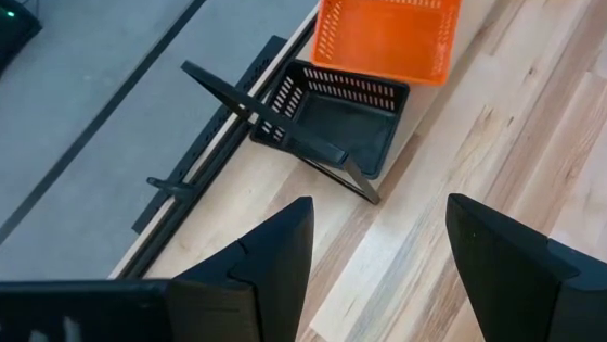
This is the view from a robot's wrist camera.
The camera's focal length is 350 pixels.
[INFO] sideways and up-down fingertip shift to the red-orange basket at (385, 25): Right by 37 millimetres, up by 52 millimetres
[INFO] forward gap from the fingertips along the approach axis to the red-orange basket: 376 millimetres
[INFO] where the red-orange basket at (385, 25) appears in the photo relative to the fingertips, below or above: Above
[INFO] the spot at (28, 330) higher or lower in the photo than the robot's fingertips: Lower
